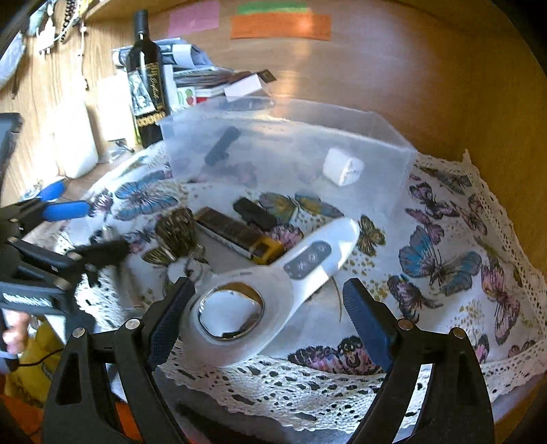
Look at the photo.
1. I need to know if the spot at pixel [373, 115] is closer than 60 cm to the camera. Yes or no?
Yes.
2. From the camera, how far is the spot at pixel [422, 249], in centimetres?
15.5
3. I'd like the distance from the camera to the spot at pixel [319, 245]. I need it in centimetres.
13.7
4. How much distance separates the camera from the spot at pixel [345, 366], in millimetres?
91
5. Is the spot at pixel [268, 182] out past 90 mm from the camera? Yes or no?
Yes.
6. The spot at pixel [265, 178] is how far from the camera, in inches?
8.1
